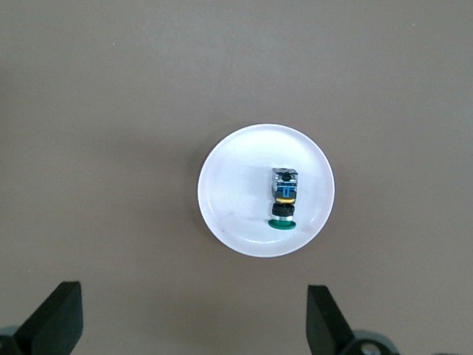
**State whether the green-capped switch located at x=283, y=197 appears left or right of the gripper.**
right

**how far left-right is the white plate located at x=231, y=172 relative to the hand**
2.5 cm right

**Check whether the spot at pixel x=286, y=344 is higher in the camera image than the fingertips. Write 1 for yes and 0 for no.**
0

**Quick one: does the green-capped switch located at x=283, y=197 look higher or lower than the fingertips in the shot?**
higher

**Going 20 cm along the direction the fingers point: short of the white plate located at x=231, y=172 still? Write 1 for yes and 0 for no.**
1

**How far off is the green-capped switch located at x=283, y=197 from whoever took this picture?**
approximately 50.5 cm

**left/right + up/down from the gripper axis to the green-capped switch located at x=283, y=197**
9.3 cm right, then 3.7 cm down

